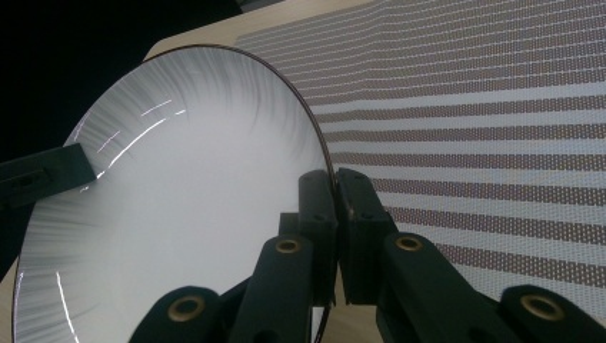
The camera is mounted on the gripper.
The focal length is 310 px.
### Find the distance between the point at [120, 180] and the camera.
7.6 inches

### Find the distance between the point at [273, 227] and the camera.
6.1 inches

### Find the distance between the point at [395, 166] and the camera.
9.7 inches

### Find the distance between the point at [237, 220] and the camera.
6.6 inches

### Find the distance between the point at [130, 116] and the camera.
7.3 inches

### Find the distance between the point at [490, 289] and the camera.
7.1 inches

